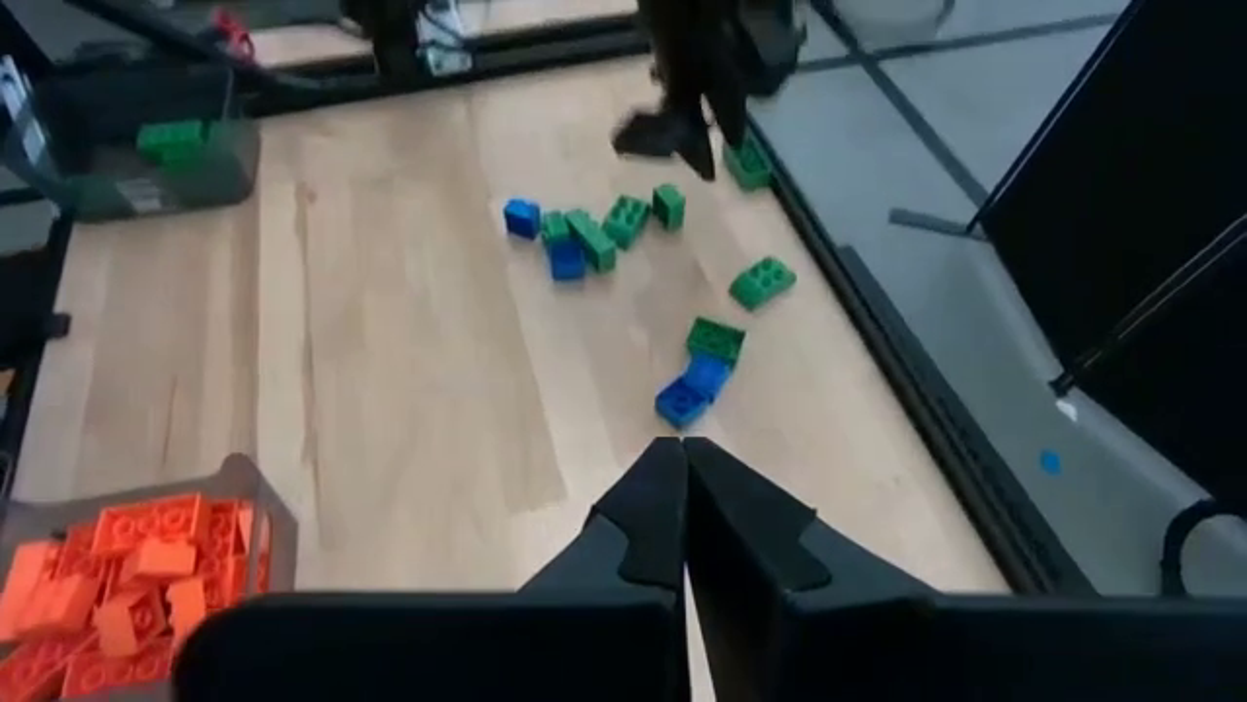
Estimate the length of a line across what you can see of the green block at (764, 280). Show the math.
True span: about 5.8 cm
Opposite edges: (736, 299), (787, 266)
Span in the image = sqrt((787 - 736)^2 + (299 - 266)^2) = 61 px
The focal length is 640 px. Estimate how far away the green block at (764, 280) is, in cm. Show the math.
Depth = focal length * true span / span in the image = 640 * 5.8 / 61 = 60.9 cm
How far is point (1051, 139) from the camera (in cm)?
152.8
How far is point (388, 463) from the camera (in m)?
0.514
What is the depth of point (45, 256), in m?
0.619
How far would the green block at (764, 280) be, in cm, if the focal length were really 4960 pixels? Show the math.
Depth = focal length * true span / span in the image = 4960 * 5.8 / 61 = 471.6 cm
